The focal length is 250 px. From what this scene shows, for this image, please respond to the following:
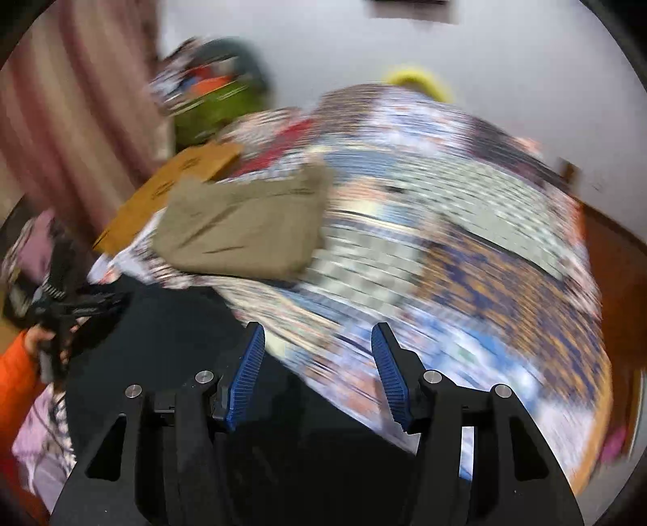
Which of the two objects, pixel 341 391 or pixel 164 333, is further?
pixel 164 333

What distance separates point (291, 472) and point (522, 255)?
325 mm

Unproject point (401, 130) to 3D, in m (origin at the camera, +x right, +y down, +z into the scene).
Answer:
(0.171, -0.276, 0.427)

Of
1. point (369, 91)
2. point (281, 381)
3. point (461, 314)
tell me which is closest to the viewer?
point (281, 381)

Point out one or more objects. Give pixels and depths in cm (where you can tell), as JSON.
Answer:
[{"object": "curtain", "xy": [81, 121]}, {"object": "black pants", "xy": [170, 344], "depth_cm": 19.9}, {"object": "orange sleeve", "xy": [16, 376]}]

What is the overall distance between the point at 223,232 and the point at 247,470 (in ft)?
0.930

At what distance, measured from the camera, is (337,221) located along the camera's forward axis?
288 millimetres

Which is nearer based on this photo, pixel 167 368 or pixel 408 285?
pixel 167 368

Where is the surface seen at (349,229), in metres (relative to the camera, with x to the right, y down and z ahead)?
(0.038, -0.044, 0.278)

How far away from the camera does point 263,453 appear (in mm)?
135

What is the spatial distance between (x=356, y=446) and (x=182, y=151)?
3.380 feet

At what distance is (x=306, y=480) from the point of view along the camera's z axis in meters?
0.120

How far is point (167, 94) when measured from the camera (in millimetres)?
1162

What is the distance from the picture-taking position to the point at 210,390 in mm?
69

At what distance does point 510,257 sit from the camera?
23.1cm

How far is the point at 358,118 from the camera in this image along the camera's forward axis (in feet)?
1.510

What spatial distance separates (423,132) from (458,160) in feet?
0.360

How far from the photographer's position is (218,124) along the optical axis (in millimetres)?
1012
